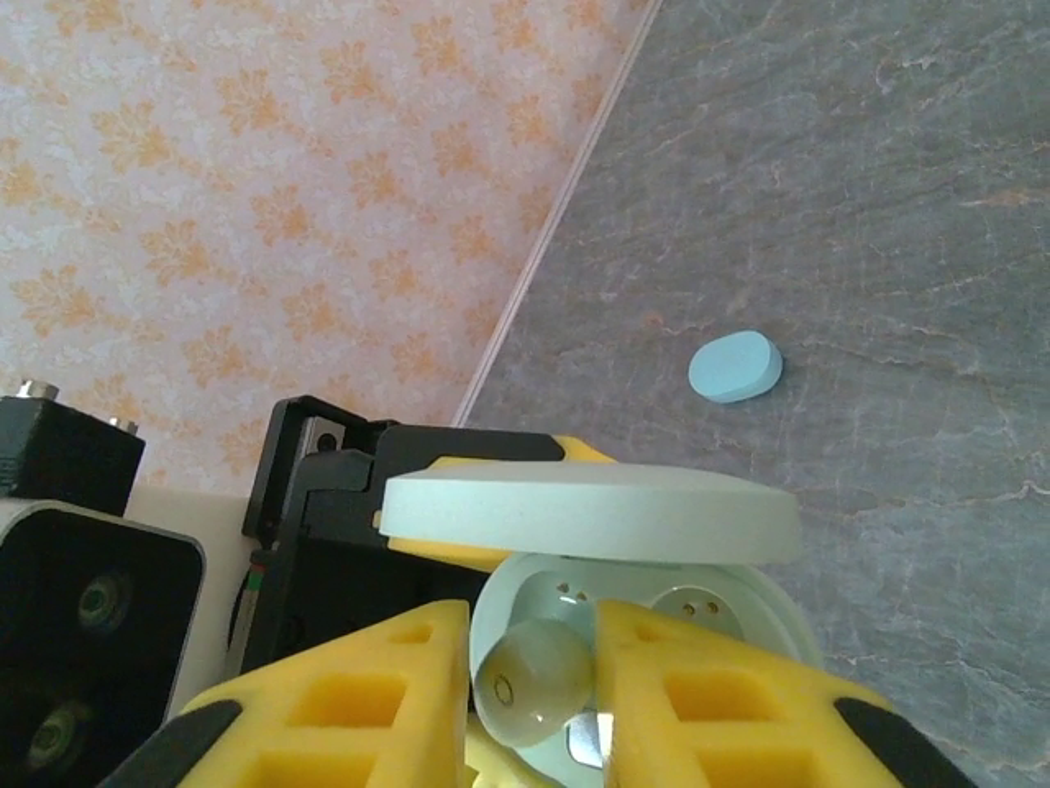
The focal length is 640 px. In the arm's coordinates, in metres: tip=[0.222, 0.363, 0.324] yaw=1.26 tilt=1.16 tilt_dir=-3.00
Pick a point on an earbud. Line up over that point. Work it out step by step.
Earbud: at (534, 682)
Going straight down, the gripper lands at: (534, 630)
Gap right in the picture ≈ 0.002 m
Gap up in the picture ≈ -0.007 m
Picture right, in the arm's axes = (cos(yaw), sin(yaw)) = (cos(1.26), sin(1.26)) = (0.306, 0.952)
Picture up, in the arm's axes = (-sin(yaw), cos(yaw)) = (-0.952, 0.306)
Move = gap right * picture right + gap up * picture up = 0.002 * (0.306, 0.952) + (-0.007) * (-0.952, 0.306) = (0.007, 0.000) m
Goal = tip + move = (0.222, 0.363) + (0.007, 0.000) = (0.229, 0.363) m
Length of the move = sqrt(0.007^2 + 0.000^2) = 0.007 m
Lined up to begin with (within 0.02 m)? 0.007 < 0.02, so yes
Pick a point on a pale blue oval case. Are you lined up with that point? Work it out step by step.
Pale blue oval case: at (734, 368)
Going straight down, the gripper lands at: (534, 630)
Gap right in the picture ≈ -0.090 m, after correcting for the viewing angle (in raw pixels, the point is right of the landing spot)
Gap up in the picture ≈ 0.200 m
Picture right, in the arm's axes = (cos(yaw), sin(yaw)) = (cos(1.26), sin(1.26)) = (0.306, 0.952)
Picture up, in the arm's axes = (-sin(yaw), cos(yaw)) = (-0.952, 0.306)
Move = gap right * picture right + gap up * picture up = -0.090 * (0.306, 0.952) + 0.200 * (-0.952, 0.306) = (-0.218, -0.024) m
Goal = tip + move = (0.222, 0.363) + (-0.218, -0.024) = (0.004, 0.339) m
Length of the move = sqrt((-0.218)^2 + (-0.024)^2) = 0.219 m
Lined up (within 0.02 m)? 0.219 >= 0.02, so no
